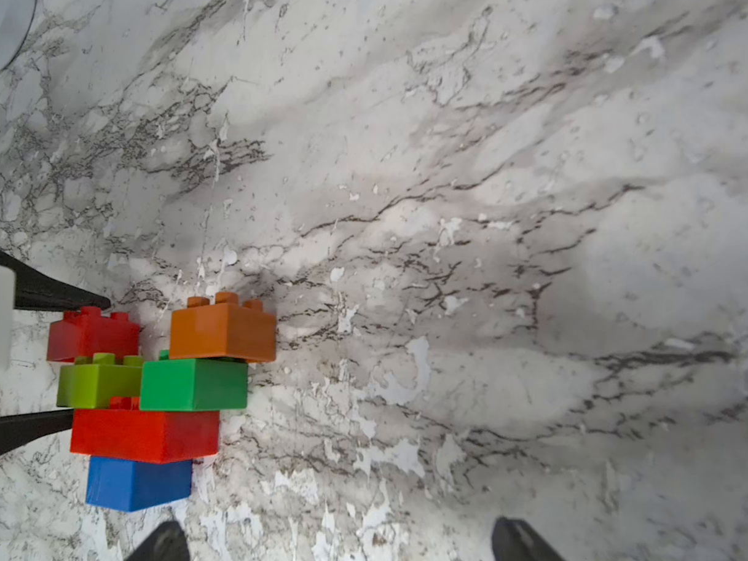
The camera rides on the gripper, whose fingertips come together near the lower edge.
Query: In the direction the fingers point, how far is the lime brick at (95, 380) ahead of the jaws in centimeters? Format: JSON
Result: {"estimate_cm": 9.1}
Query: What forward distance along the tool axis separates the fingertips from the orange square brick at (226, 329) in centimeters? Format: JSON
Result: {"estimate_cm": 7.4}
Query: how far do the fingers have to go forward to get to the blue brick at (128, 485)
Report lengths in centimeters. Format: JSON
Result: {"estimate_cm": 6.1}
